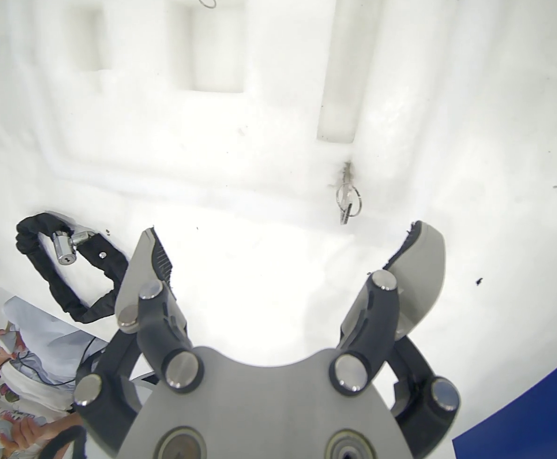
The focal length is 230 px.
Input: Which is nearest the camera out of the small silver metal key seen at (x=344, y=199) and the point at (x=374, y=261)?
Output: small silver metal key seen at (x=344, y=199)
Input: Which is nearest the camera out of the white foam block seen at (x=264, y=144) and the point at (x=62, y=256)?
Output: white foam block seen at (x=264, y=144)
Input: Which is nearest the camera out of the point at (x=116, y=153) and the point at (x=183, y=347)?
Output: point at (x=183, y=347)
